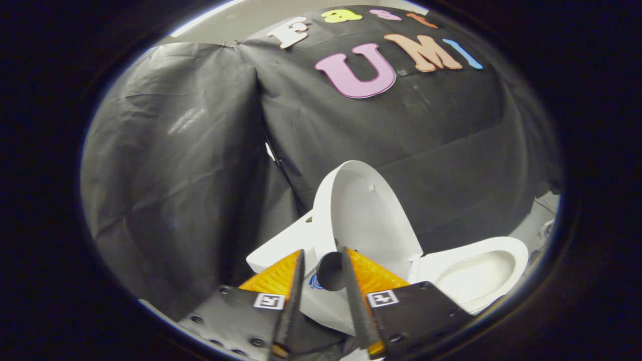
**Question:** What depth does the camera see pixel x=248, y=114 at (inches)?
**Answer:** About 20.6 inches.

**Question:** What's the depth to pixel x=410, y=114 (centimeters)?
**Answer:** About 51.8 centimeters.

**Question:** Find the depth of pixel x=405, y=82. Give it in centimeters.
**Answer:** About 47.0 centimeters.

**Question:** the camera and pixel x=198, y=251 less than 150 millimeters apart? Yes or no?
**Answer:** No.

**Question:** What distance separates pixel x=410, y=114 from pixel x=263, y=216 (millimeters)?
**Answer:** About 684 millimeters.

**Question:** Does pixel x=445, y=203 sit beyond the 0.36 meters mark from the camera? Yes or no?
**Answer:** Yes.

